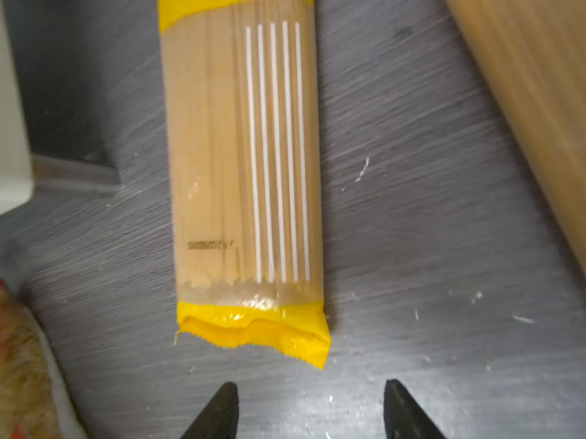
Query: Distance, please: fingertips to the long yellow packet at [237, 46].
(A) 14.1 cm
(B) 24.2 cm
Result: (A)
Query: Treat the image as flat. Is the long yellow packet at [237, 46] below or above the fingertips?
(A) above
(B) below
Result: (A)
